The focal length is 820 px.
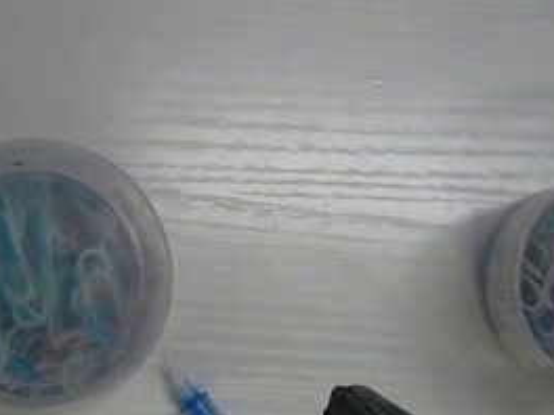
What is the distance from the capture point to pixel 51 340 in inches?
6.89

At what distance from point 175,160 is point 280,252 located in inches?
1.54

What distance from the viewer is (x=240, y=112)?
0.780 ft

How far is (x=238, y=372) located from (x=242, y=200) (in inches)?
1.89

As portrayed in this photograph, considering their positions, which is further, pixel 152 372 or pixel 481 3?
pixel 481 3

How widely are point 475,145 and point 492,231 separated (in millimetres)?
25

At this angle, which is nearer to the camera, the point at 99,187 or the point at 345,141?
the point at 99,187

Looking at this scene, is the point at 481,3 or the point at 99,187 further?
the point at 481,3

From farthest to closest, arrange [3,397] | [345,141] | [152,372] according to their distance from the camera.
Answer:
[345,141]
[152,372]
[3,397]

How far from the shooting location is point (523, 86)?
0.847 feet

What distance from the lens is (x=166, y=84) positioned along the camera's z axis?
0.23 metres

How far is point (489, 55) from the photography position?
25.7 centimetres

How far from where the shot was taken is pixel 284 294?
232 mm

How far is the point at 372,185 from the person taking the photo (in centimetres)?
24.3

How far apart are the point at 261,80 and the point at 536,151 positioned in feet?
0.27

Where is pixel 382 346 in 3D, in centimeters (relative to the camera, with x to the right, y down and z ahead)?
(2.9, 4.0, 23.6)

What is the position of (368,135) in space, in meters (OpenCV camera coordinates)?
(0.025, -0.020, 0.245)

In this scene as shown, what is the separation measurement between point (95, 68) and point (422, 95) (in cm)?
9.4

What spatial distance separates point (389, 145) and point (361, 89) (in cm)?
1.8

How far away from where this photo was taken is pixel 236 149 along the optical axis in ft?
0.77

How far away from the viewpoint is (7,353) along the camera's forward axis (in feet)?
0.56

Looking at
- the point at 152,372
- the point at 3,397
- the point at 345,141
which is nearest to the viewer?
the point at 3,397

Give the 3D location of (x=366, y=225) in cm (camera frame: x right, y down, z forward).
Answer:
(2.5, 0.6, 24.1)
